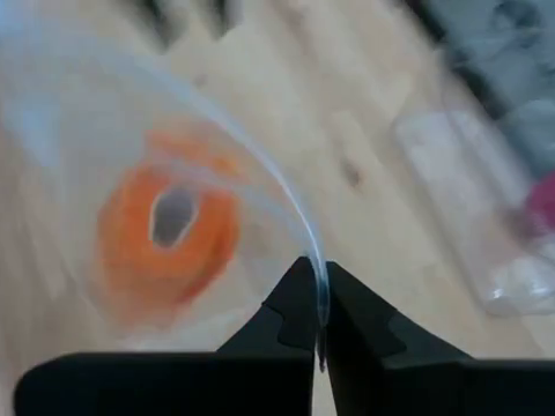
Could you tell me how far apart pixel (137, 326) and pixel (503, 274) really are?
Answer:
Roughly 13 in in a straight line.
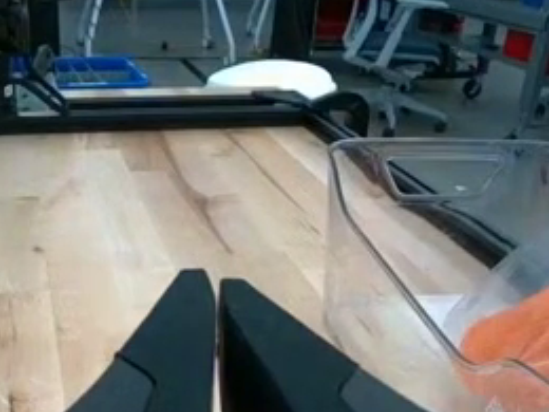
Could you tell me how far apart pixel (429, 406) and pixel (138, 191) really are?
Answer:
Roughly 12 in in a straight line.
